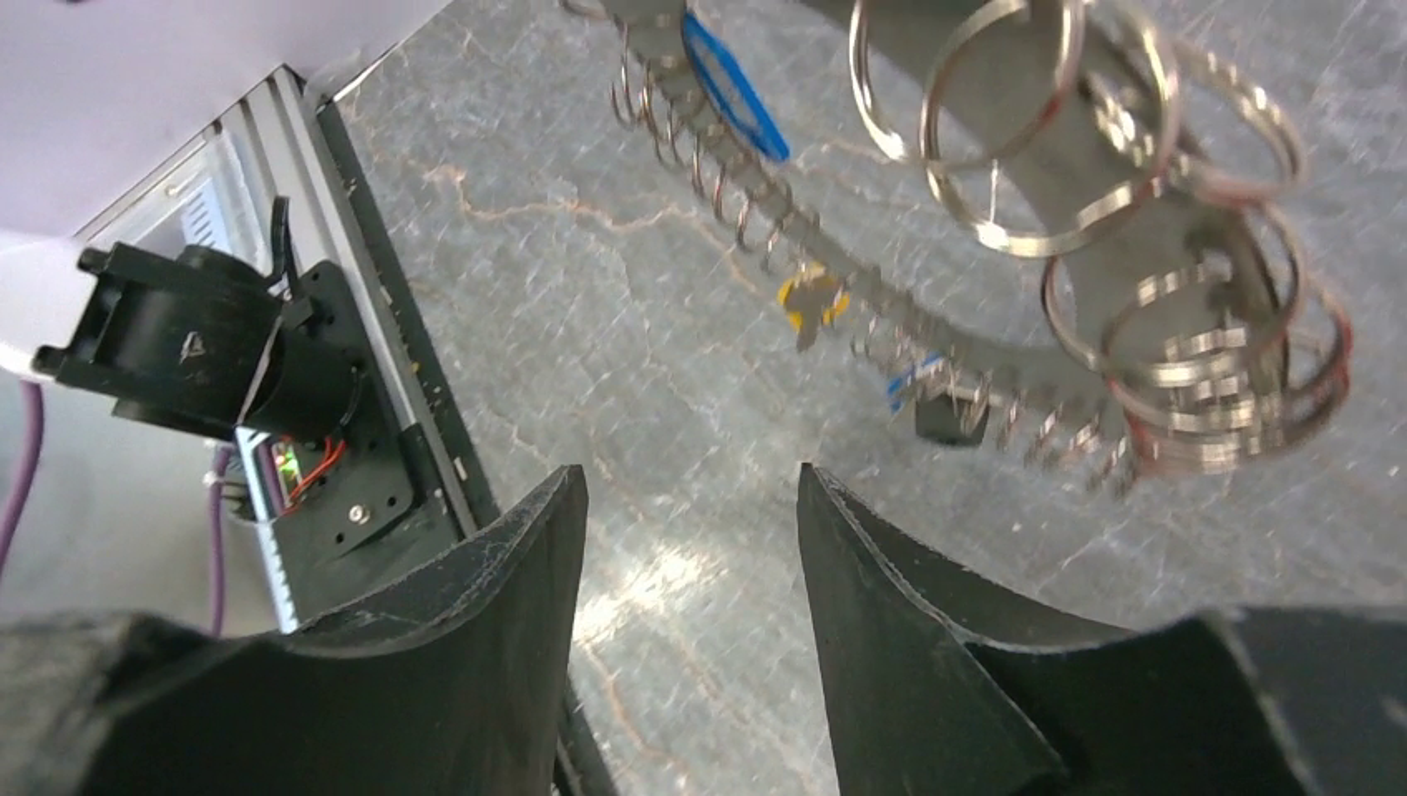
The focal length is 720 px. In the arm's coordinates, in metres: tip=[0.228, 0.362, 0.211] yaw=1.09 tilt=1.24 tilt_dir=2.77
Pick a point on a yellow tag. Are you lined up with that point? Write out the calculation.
Yellow tag: at (793, 315)
Going straight down, the gripper lands at: (833, 570)
Error right in the image ≈ -0.009 m
Error up in the image ≈ 0.125 m
Image right, in the arm's axes = (cos(yaw), sin(yaw)) = (cos(1.09), sin(1.09)) = (0.462, 0.887)
Image up, in the arm's axes = (-sin(yaw), cos(yaw)) = (-0.887, 0.462)
Move = error right × image right + error up × image up = -0.009 × (0.462, 0.887) + 0.125 × (-0.887, 0.462) = (-0.115, 0.050) m
Goal = tip + move = (0.228, 0.362) + (-0.115, 0.050) = (0.113, 0.412) m
Length of the move = √((-0.115)² + 0.050²) = 0.125 m
Lined up (within 0.02 m)? 0.125 ≥ 0.02, so no
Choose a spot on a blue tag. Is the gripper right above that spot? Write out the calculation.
Blue tag: at (896, 385)
Going straight down, the gripper lands at: (833, 570)
Error right in the image ≈ 0.037 m
Error up in the image ≈ 0.082 m
Image right, in the arm's axes = (cos(yaw), sin(yaw)) = (cos(1.09), sin(1.09)) = (0.462, 0.887)
Image up, in the arm's axes = (-sin(yaw), cos(yaw)) = (-0.887, 0.462)
Move = error right × image right + error up × image up = 0.037 × (0.462, 0.887) + 0.082 × (-0.887, 0.462) = (-0.056, 0.071) m
Goal = tip + move = (0.228, 0.362) + (-0.056, 0.071) = (0.172, 0.433) m
Length of the move = √((-0.056)² + 0.071²) = 0.090 m
Lined up (within 0.02 m)? 0.090 ≥ 0.02, so no
